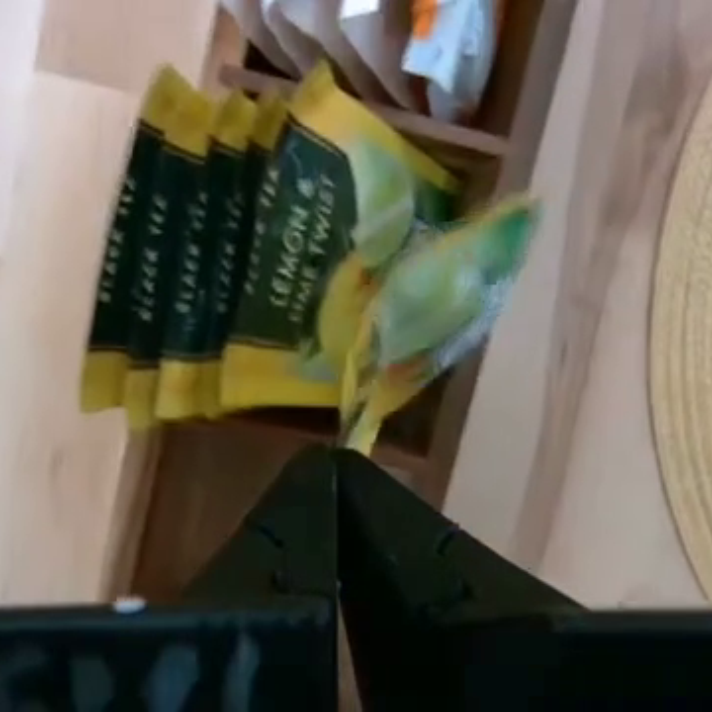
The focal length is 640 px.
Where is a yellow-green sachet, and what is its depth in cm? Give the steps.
Pixel: (105, 364)
Edge pixels: (93, 410), (170, 71)
Span in the image = √((170 − 93)² + (410 − 71)²) = 348 px
Real span ≈ 6.7 cm
Depth = focal length × real span / span in the image = 640 × 6.7 / 348 = 12.3 cm
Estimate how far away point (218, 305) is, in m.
0.127
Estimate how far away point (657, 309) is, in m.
0.207
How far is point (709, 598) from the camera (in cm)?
22.6
